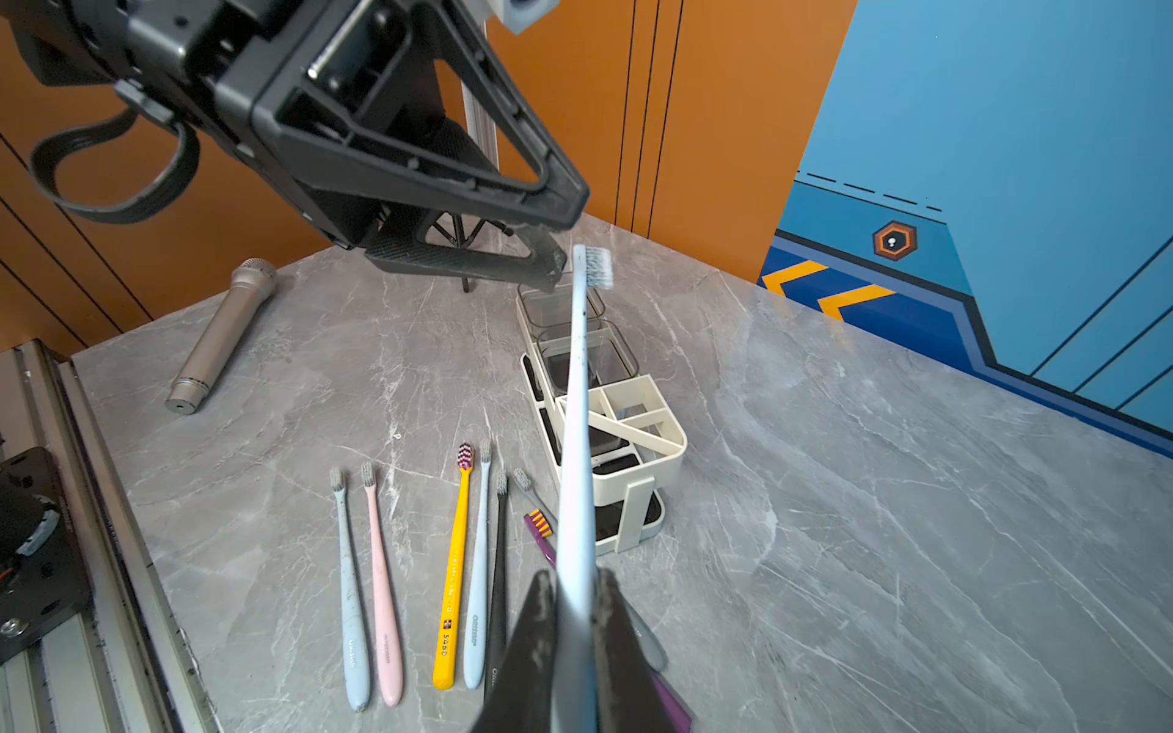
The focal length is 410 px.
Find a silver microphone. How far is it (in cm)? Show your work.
Position in the image: (254, 278)
Opposite edges: (180, 413), (264, 260)
Size in the image = sqrt((264 - 180)**2 + (413 - 260)**2) = 175 px
Actual size ~ 22.1 cm
Depth = focal length * actual size / size in the image = 410 * 22.1 / 175 = 51.8 cm
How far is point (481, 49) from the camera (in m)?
0.117
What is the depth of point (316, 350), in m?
0.510
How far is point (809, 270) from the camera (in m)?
0.585
